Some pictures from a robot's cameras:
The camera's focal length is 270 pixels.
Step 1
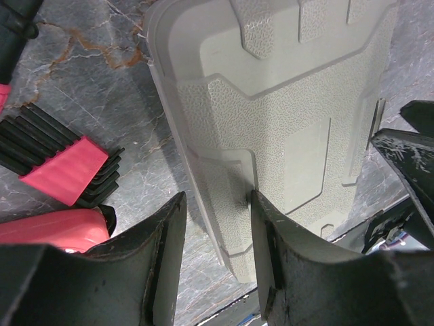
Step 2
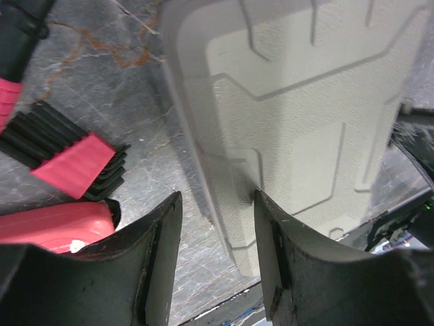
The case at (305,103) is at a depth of twelve centimetres.
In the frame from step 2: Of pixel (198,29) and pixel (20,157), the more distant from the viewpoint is pixel (20,157).
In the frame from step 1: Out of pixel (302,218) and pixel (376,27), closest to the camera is pixel (376,27).
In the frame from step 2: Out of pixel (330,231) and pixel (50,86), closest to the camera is pixel (50,86).
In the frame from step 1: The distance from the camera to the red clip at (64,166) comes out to thirteen centimetres.
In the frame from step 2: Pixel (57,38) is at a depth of eleven centimetres.
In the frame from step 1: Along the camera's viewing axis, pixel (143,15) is twelve centimetres out.
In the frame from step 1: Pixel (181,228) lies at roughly twelve centimetres from the camera.
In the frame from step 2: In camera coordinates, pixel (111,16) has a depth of eleven centimetres.
